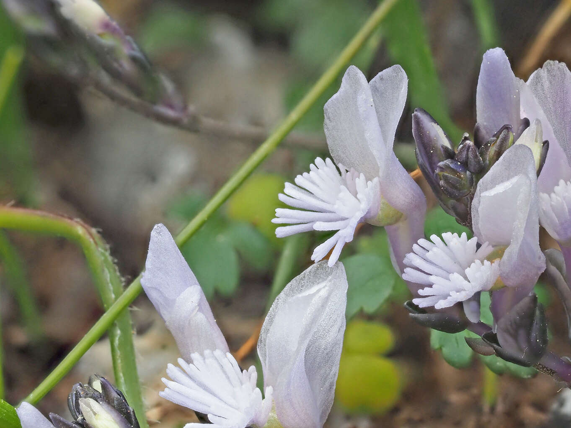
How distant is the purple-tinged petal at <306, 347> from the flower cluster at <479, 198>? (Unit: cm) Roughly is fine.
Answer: 2
